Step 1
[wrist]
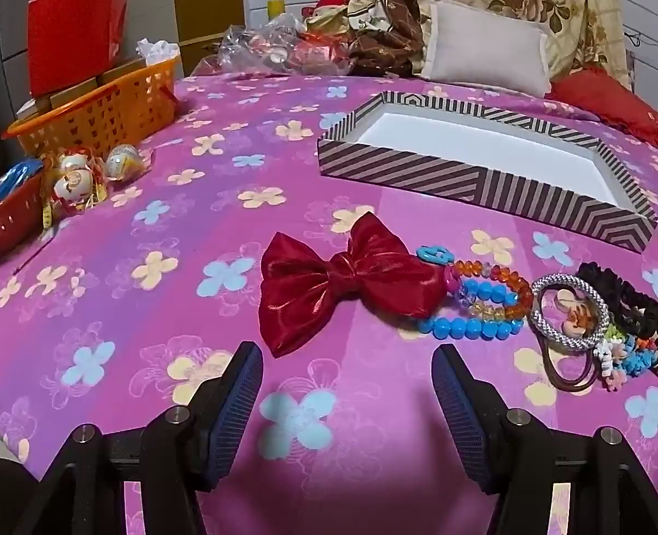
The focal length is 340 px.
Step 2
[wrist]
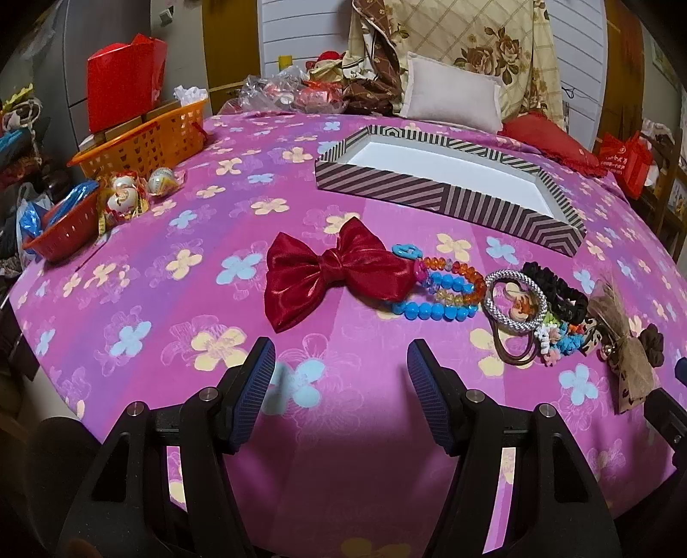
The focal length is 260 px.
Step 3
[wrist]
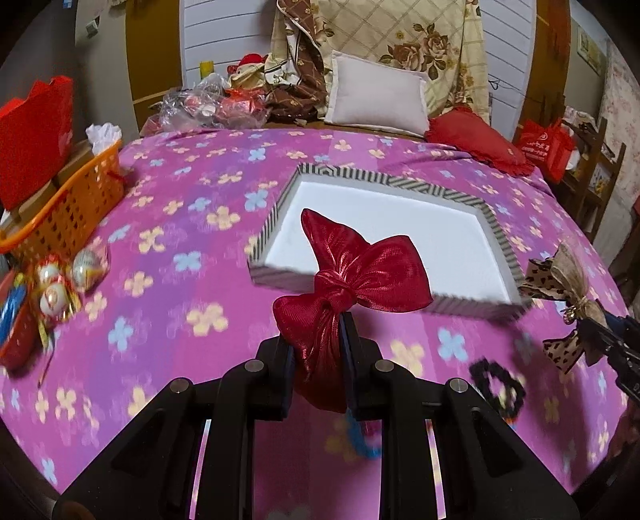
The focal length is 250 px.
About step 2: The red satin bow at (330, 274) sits 18 cm from the camera.
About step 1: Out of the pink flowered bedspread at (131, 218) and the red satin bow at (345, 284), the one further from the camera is the pink flowered bedspread.
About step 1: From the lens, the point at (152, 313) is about 20 cm away.
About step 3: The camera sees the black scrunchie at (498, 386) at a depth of 18 cm.
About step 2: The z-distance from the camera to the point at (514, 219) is 23 cm.
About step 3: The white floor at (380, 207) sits 36 cm from the camera.
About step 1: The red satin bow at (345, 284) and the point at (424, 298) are 4 cm apart.
